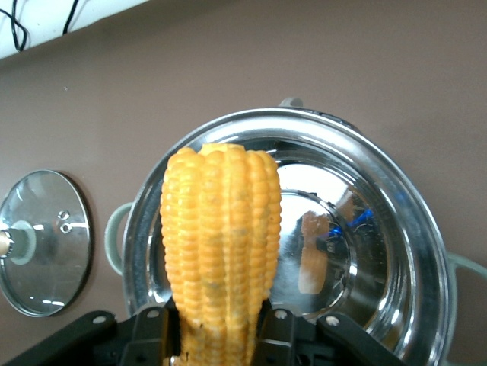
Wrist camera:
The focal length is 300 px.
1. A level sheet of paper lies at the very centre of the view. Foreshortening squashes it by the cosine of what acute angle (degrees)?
23
